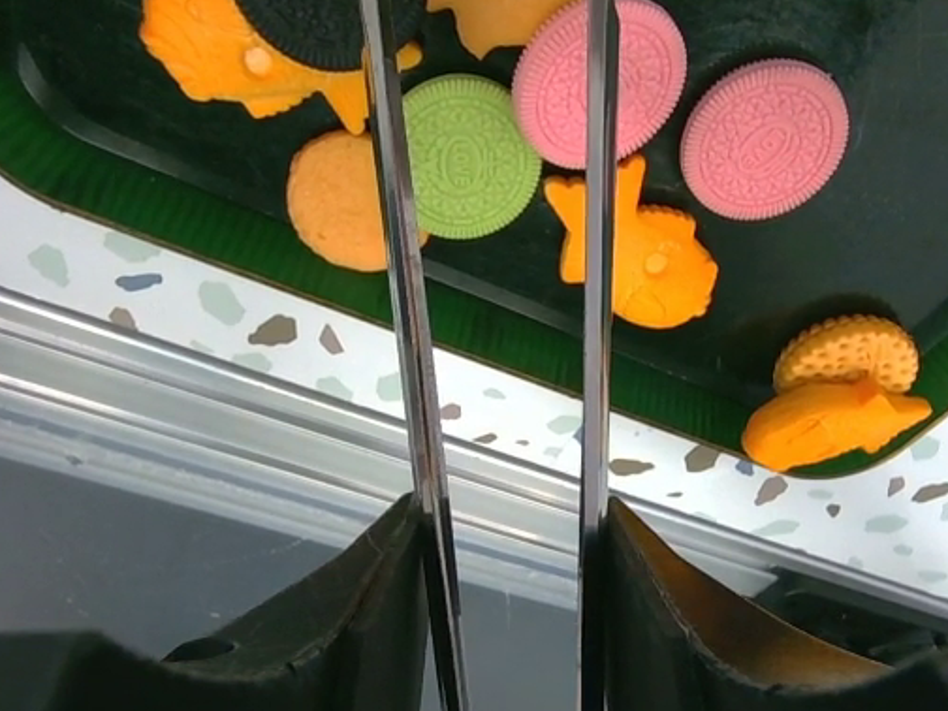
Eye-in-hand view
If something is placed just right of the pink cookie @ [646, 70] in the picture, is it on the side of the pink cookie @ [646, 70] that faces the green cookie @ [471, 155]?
no
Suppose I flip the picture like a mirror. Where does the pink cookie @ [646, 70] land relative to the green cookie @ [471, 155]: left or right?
left
